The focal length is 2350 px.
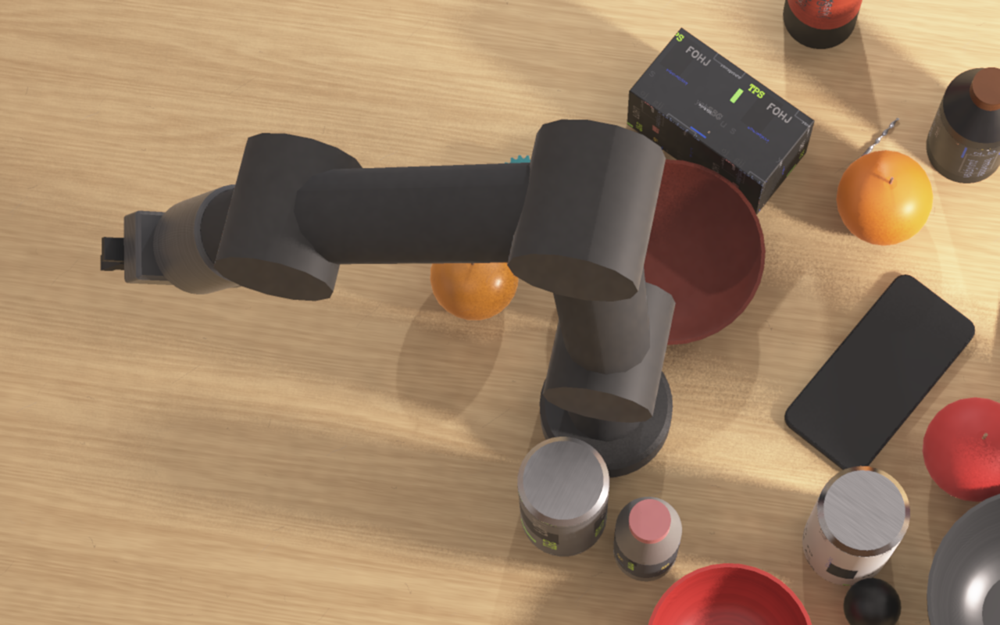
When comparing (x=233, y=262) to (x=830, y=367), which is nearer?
(x=233, y=262)

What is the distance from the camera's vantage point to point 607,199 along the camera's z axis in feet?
4.401

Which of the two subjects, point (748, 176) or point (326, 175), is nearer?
point (326, 175)

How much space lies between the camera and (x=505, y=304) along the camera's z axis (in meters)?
1.814

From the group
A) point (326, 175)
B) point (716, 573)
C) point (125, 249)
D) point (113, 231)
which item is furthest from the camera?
point (113, 231)

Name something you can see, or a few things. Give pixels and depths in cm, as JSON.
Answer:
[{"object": "bottle", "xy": [647, 538], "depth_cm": 168.0}, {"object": "ball", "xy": [872, 603], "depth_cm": 173.2}]

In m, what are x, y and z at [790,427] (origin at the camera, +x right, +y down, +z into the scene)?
(0.224, 0.089, 1.812)

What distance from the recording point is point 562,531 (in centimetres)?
169.7

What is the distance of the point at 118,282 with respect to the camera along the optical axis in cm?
186.6

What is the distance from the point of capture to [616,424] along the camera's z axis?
5.695 feet

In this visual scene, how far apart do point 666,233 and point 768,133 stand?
11.7cm

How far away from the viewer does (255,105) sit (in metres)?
1.907

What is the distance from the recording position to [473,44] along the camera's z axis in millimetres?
1917

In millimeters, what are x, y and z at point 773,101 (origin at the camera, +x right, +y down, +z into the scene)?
(211, -163, 1818)

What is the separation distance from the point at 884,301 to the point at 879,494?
0.699ft

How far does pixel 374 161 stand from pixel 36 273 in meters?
0.284

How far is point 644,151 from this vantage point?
1.359 m

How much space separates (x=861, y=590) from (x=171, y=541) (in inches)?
20.66
